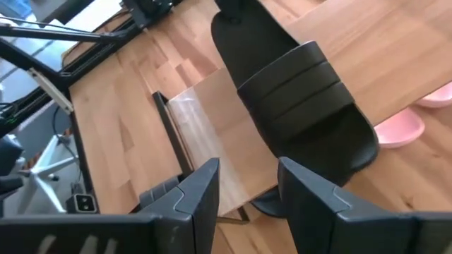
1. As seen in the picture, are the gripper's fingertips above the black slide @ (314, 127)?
no
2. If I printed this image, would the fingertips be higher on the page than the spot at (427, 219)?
yes
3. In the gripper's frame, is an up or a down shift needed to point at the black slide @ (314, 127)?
down
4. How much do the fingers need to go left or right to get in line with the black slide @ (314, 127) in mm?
right by 81 millimeters
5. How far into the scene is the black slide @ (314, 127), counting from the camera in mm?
249 millimeters
